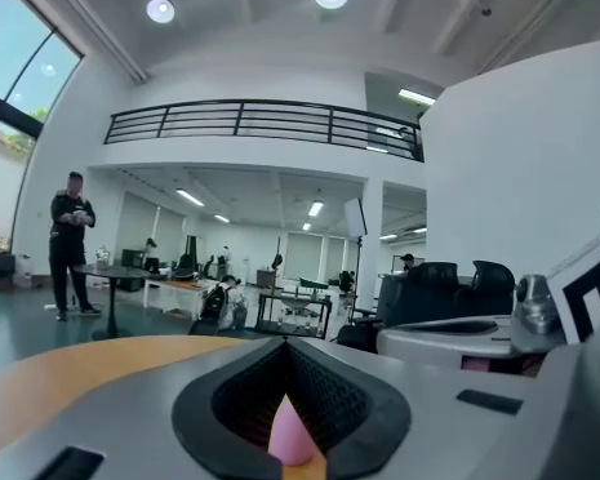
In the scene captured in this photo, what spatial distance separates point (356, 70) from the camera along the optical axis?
2456 mm

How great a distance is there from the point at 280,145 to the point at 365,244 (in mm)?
1488

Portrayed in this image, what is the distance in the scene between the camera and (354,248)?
5468 mm

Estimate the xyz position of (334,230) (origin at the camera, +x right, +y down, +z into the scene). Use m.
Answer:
(0.948, -0.263, 5.258)

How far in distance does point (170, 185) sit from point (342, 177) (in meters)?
3.260

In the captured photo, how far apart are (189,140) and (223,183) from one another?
106.0 cm

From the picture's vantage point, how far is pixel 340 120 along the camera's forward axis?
92.49 inches

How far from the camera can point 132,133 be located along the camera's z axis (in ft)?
7.104

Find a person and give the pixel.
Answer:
(71,243)

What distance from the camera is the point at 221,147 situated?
2.087 metres

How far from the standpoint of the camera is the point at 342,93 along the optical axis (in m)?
2.402

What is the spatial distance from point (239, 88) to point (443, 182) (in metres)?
2.949

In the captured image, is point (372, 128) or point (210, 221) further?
point (210, 221)

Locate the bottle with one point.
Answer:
(289,430)

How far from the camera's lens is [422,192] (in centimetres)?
223.7

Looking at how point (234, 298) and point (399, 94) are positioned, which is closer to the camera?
point (234, 298)

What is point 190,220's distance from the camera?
492.2cm

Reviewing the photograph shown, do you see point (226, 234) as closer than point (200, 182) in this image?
No

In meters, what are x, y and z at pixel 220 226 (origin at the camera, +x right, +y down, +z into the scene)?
(-2.354, -0.403, 5.439)
